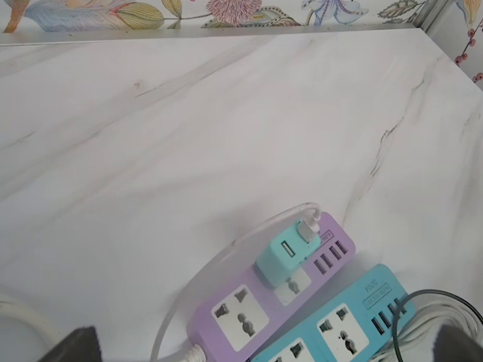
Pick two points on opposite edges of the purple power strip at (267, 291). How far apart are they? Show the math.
Physical size ≈ 4.7 cm
Edges: (246, 269), (290, 315)
Size in the image = sqrt((290 - 246)^2 + (315 - 269)^2) = 64 px
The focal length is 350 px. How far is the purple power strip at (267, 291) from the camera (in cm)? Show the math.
Depth = focal length * physical size / size in the image = 350 * 4.7 / 64 = 25.7 cm
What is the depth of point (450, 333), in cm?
8.9
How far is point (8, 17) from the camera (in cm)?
40.7
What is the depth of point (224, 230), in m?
0.327
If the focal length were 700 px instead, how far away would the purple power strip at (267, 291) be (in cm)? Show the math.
Depth = focal length * physical size / size in the image = 700 * 4.7 / 64 = 51.4 cm
